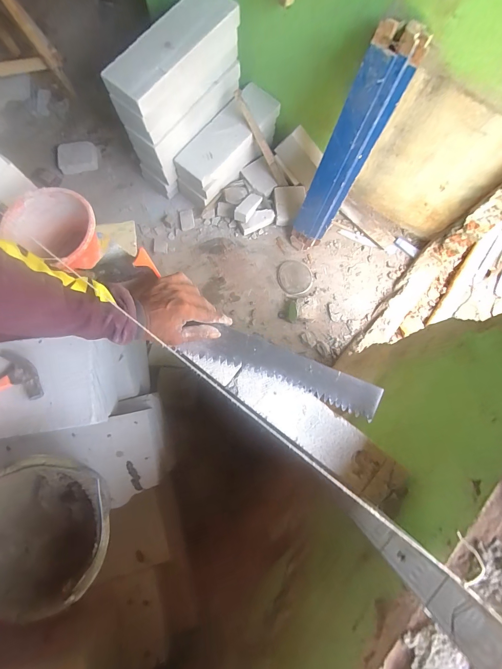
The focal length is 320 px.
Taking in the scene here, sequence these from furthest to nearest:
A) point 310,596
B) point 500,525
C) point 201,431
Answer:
point 201,431 → point 310,596 → point 500,525

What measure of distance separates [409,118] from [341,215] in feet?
2.021

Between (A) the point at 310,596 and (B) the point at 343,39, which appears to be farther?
(B) the point at 343,39

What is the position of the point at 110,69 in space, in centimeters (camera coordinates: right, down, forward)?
(-57.5, -108.8, 130.6)

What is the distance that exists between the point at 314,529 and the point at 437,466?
32.0 cm

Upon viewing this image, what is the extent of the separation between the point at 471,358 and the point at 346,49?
61.55 inches

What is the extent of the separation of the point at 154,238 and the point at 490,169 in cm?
169.9

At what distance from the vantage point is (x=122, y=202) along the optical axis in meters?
1.963

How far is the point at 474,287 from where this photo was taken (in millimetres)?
2069

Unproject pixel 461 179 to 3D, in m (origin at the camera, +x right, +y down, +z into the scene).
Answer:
(0.952, -0.700, 1.436)

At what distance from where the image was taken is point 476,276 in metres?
2.060

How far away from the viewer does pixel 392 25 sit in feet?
3.597

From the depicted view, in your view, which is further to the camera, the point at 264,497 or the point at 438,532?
the point at 264,497

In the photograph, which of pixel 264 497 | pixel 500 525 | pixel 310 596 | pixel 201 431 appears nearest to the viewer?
pixel 500 525

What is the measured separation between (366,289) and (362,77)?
3.353 feet

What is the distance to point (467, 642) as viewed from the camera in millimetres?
217

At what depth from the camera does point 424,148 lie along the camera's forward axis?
1.438 meters

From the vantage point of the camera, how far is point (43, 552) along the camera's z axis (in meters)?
0.610

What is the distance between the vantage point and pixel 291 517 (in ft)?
2.729

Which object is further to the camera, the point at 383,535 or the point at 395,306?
the point at 395,306

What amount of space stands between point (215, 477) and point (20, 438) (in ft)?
3.006

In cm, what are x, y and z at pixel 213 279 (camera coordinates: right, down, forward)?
(-21.9, -32.2, 187.7)

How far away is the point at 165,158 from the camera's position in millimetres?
1611
